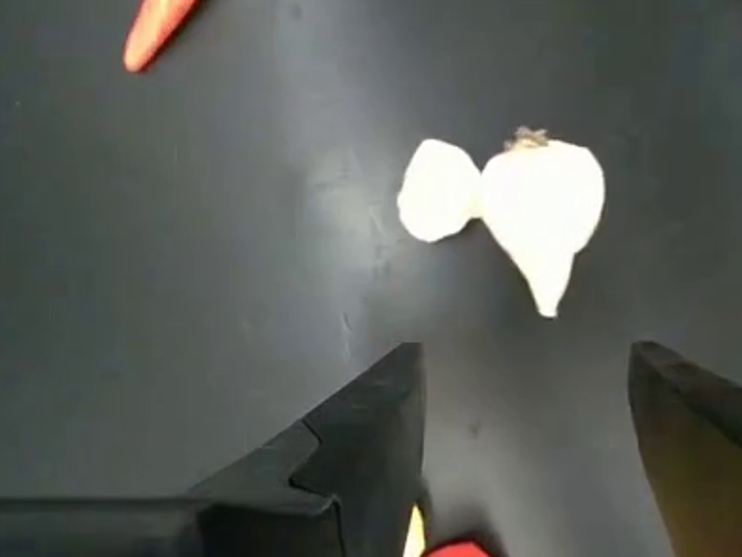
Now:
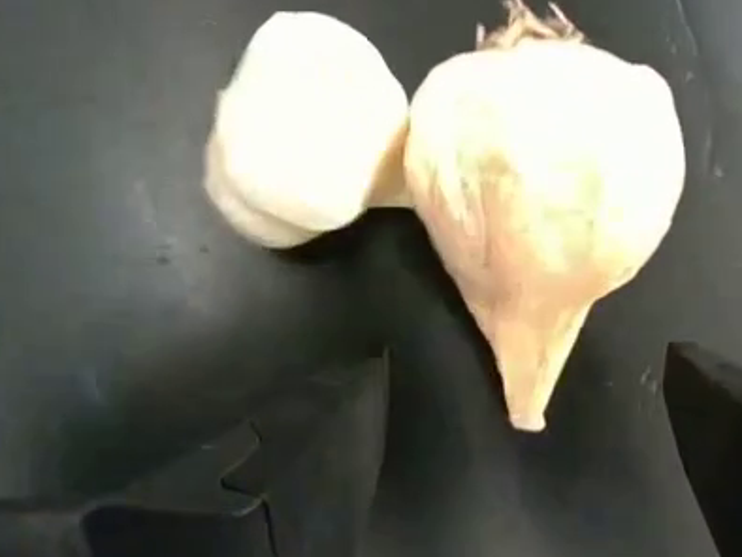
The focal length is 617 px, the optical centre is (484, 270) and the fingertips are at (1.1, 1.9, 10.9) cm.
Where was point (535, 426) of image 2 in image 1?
[551, 314]
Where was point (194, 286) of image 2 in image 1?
[396, 257]
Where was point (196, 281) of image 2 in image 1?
[397, 254]
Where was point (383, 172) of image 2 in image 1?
[472, 205]
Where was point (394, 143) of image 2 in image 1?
[475, 195]
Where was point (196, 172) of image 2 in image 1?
[394, 209]
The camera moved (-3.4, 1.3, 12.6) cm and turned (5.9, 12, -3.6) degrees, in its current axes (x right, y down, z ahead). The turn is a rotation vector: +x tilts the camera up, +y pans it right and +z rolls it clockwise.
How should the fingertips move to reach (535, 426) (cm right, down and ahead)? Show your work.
In image 1: (551, 314)
Lens distortion: small
Without the rotation = (551, 314) rotated by (-5.9, -12, 3.6) degrees = (416, 379)
Parallax in x = 416 - 535 = -119 px
Pixels from centre = 416 - 484 = -68 px
Depth = (focal length * move right - pixels from centre * move ahead) / parallax = (617 * (-3.4) - (-68) * 12.6) / (-119) = (-2097.8 - (-856.8)) / (-119) = -1241 / (-119) = 10.4 cm
Right of the camera = (x - centre x) * depth / focal length = (535 - 484) * 10.4 / 617 = 0.9 cm
Down from the camera = (y - centre y) * depth / focal length = (426 - 270) * 10.4 / 617 = 2.6 cm
Offset = (right, down, depth) - fingertips = (0.9, 2.6, 10.4) - (1.1, 1.9, 10.9) = (-0.2, 0.7, -0.5) cm
Between the fingers? yes
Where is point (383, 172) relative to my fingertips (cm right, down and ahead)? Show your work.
In image 1: (472, 205)
Lens distortion: small
Without the rotation = (472, 205) rotated by (-5.9, -12, 3.6) degrees = (343, 263)
Parallax in y = 263 - 172 = 91 px
Pixels from centre = 263 - 270 = -7 px
Depth = (focal length * move down - pixels from centre * move ahead) / parallax = (617 * 1.3 - (-7) * 12.6) / 91 = (802.1 - (-88.2)) / 91 = 890.3 / 91 = 9.8 cm
Right of the camera = (x - centre x) * depth / focal length = (383 - 484) * 9.8 / 617 = -1.6 cm
Down from the camera = (y - centre y) * depth / focal length = (172 - 270) * 9.8 / 617 = -1.6 cm
Offset = (right, down, depth) - fingertips = (-1.6, -1.6, 9.8) - (1.1, 1.9, 10.9) = (-2.7, -3.5, -1.1) cm
Between the fingers? no
